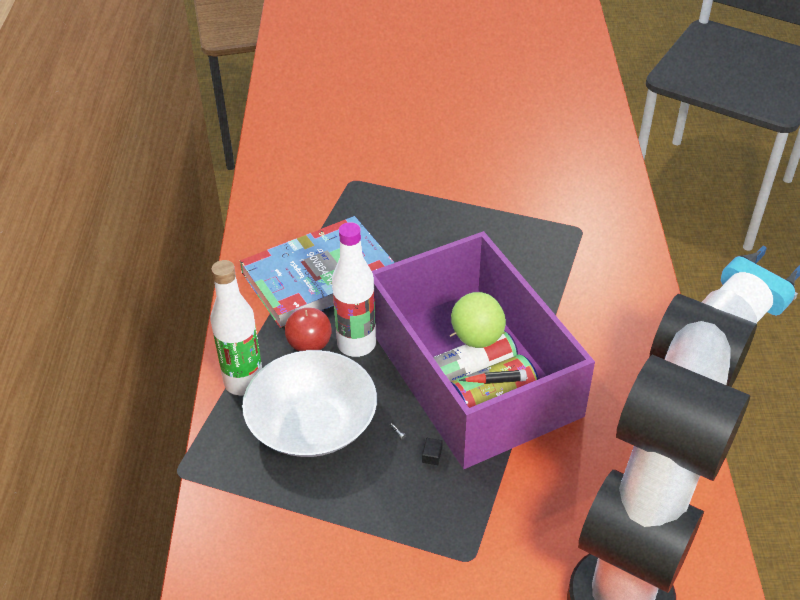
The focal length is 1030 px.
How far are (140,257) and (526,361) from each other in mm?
913

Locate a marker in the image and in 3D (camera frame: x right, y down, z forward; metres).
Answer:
[498,377], at (0.137, 0.108, 1.431)

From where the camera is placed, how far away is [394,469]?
142.3 cm

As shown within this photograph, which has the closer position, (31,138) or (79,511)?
(31,138)

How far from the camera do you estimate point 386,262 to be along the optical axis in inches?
65.86

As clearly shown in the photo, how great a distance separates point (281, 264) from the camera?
1672 millimetres

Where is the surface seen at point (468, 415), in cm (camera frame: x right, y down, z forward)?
(8.9, 15.0, 133.9)

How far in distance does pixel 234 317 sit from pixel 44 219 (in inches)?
13.07

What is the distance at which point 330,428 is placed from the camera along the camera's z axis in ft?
4.819

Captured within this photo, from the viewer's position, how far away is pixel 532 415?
4.637ft

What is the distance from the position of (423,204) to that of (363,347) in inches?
14.45

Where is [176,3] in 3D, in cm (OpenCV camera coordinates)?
(-51.7, -68.6, 238.7)

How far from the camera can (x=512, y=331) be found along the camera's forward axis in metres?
1.594

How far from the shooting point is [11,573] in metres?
1.357

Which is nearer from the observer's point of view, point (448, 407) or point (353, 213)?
point (448, 407)

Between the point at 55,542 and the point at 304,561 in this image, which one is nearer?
the point at 304,561

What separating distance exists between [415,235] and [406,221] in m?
0.040

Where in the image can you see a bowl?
(309, 403)

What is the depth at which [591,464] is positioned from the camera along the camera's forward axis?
142.6cm
